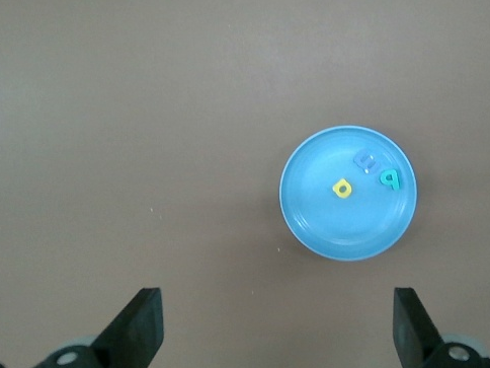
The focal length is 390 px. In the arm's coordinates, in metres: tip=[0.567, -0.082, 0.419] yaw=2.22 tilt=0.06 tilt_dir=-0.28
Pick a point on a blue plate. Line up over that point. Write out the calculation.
Blue plate: at (322, 224)
Spot straight below the gripper: (311, 155)
Error right in the image ~ 0.016 m
Error up in the image ~ -0.103 m
Image right, in the arm's axes = (cos(yaw), sin(yaw)) = (cos(2.22), sin(2.22)) = (-0.605, 0.797)
Image up, in the arm's axes = (-sin(yaw), cos(yaw)) = (-0.797, -0.605)
Move = error right * image right + error up * image up = 0.016 * (-0.605, 0.797) + (-0.103) * (-0.797, -0.605) = (0.072, 0.075) m
Target = tip + move = (0.567, -0.082) + (0.072, 0.075) = (0.639, -0.007) m
Distance to move = sqrt(0.072**2 + 0.075**2) = 0.104 m
Lined up already (within 0.02 m)? 0.104 >= 0.02, so no
